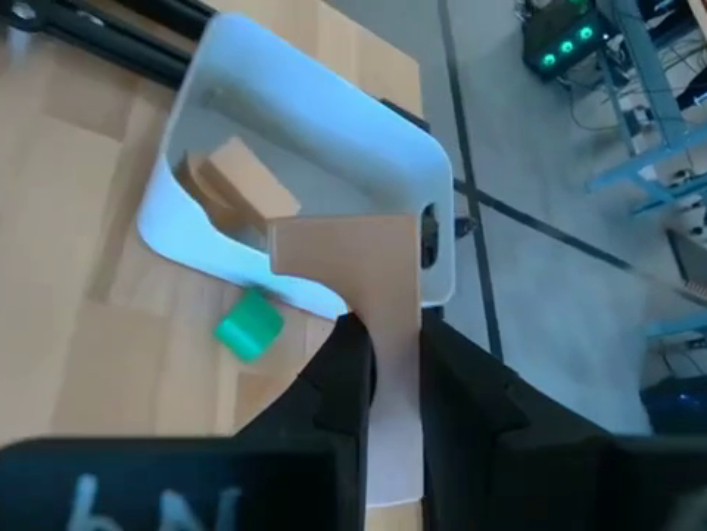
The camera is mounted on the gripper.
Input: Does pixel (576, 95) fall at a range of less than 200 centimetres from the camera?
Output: no
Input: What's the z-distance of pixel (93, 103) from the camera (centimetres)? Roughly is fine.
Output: About 29 centimetres from the camera.
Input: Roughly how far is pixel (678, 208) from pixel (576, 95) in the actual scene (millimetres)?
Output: Estimated: 1246 millimetres.
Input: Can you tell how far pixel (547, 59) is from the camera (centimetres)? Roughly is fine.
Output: Approximately 310 centimetres.
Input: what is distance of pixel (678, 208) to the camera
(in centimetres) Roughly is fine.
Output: About 373 centimetres.
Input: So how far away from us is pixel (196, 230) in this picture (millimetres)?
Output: The depth is 251 millimetres.
